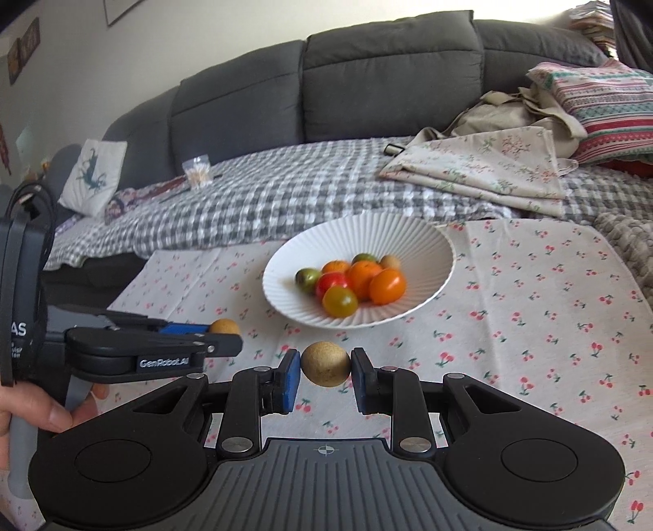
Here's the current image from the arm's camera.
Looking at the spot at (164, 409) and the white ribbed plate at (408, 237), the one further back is the white ribbed plate at (408, 237).
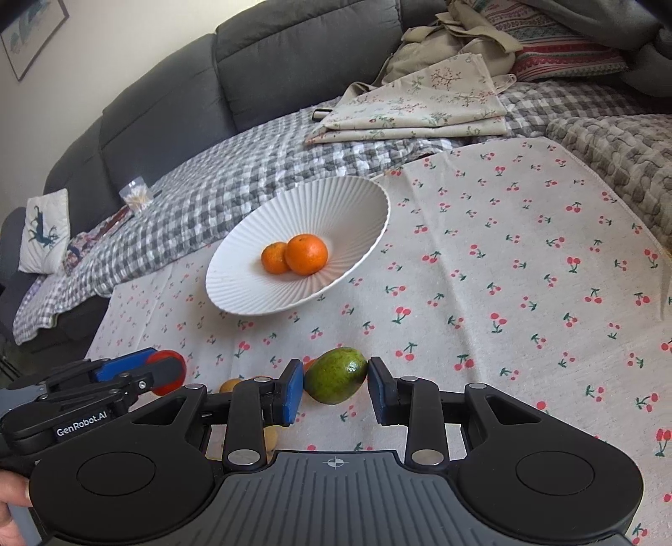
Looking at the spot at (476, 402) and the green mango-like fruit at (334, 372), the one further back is the green mango-like fruit at (334, 372).
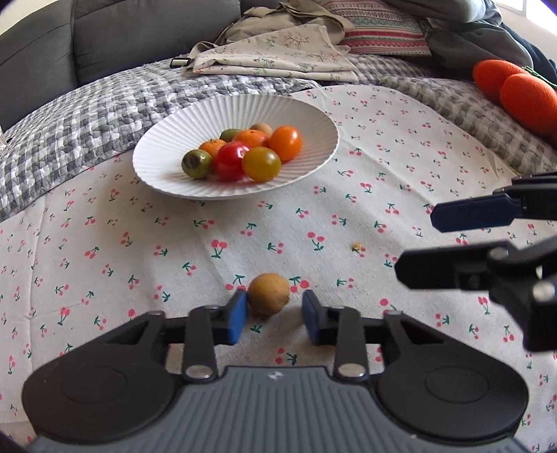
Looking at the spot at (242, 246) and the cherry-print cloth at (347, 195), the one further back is the cherry-print cloth at (347, 195).
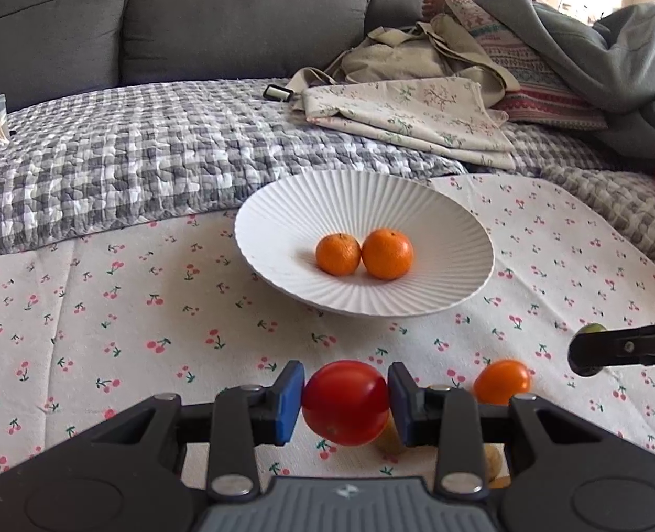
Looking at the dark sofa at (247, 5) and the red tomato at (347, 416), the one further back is the dark sofa.
